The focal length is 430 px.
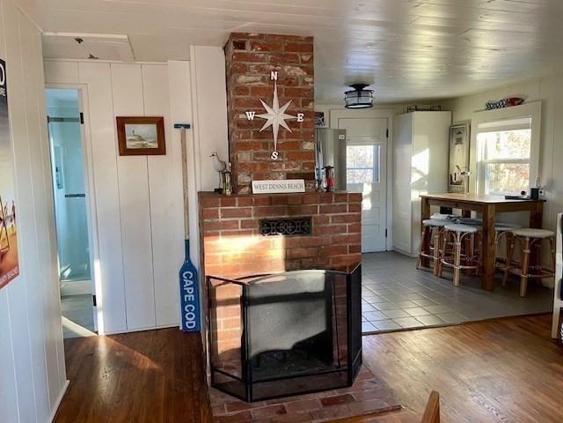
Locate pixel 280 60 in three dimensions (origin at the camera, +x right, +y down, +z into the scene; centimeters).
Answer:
(-1, -91, 257)

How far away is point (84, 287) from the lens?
4438 mm

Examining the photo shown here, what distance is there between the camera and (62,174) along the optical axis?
4426mm

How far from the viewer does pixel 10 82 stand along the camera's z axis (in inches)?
72.5

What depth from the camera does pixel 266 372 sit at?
7.82 feet

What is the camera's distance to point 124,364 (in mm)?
2834

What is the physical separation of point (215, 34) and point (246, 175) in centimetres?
85

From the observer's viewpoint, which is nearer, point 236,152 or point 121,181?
point 236,152

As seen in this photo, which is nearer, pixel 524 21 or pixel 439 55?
pixel 524 21

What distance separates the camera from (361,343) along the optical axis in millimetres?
2846

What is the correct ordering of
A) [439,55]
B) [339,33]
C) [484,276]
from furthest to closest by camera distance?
1. [484,276]
2. [439,55]
3. [339,33]

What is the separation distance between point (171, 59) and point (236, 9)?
1134mm

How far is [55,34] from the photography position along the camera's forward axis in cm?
246

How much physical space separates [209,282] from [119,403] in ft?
2.69

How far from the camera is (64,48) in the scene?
278 cm

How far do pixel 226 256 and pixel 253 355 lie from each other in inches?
22.2

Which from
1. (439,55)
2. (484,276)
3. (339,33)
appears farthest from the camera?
(484,276)

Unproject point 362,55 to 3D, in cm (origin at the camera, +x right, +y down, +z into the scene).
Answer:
(59, -113, 310)

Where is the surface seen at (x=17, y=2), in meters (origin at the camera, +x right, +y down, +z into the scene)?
(-1.18, -0.93, 1.90)

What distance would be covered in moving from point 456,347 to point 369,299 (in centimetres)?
112

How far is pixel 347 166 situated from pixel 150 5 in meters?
4.15

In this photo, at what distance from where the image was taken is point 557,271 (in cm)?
297

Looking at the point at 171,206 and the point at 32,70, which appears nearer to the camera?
the point at 32,70
